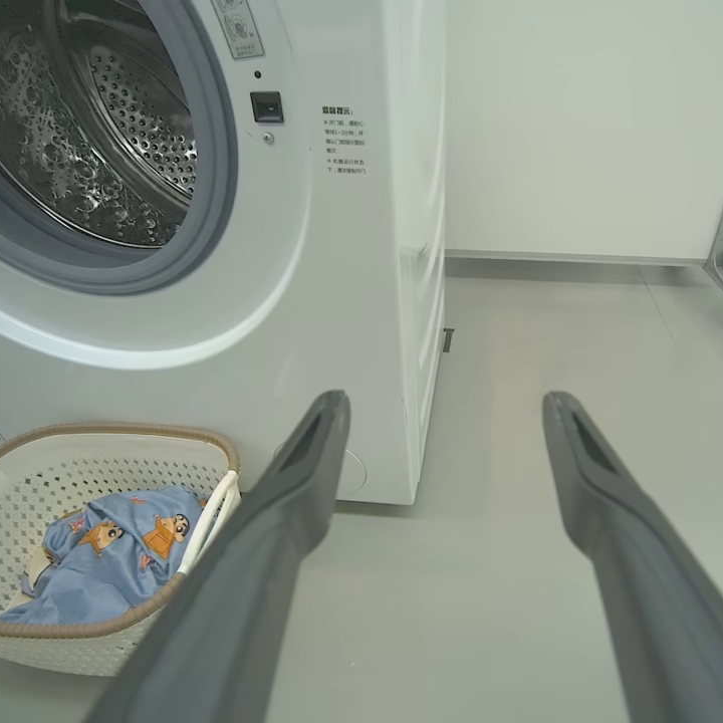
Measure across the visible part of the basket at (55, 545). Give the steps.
Real span ≈ 23.4 cm
Endpoints: (6, 657), (110, 424)
Apparent span = √((110 − 6)² + (657 − 424)²) = 255 px
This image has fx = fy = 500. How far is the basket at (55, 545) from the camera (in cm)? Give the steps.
Distance from the camera = focal length × real span ÷ apparent span = 500 × 23.4 ÷ 255 = 45.9 cm
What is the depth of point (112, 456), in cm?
56.8
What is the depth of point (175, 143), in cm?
71.7
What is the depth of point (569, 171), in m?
0.957
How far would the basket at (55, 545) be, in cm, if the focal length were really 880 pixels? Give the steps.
Distance from the camera = focal length × real span ÷ apparent span = 880 × 23.4 ÷ 255 = 80.8 cm
